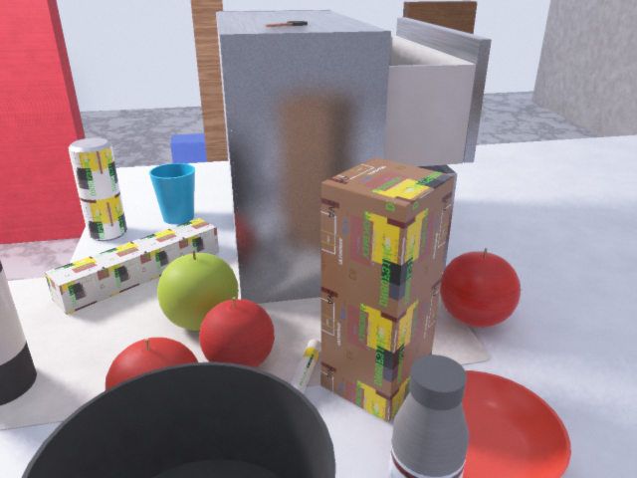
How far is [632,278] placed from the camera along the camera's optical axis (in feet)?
2.10

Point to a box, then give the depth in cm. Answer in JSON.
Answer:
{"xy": [380, 279], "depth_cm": 38.1}

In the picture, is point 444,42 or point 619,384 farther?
point 444,42

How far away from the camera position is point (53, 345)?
1.723ft

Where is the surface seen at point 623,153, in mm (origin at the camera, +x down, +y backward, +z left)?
(-175, -1071, -626)

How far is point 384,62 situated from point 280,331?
0.942 feet

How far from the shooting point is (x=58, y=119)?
2.23 m

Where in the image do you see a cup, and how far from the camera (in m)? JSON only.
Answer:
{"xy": [174, 191], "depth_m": 0.744}

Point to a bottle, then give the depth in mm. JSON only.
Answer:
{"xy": [431, 422], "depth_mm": 284}

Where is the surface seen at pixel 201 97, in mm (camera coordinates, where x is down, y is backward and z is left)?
(-531, -1953, 437)

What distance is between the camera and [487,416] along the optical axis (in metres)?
0.44

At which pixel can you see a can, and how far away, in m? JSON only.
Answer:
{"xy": [99, 188], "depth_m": 0.689}

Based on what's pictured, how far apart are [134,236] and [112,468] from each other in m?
0.43

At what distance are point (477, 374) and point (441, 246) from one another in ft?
0.41

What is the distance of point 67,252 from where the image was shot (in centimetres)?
236.1

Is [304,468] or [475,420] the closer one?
[304,468]

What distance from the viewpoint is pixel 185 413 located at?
14.79 inches

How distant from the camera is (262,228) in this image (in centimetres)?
54.8

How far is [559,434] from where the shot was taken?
397 millimetres

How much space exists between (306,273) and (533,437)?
0.28 meters

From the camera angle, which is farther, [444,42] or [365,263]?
[444,42]
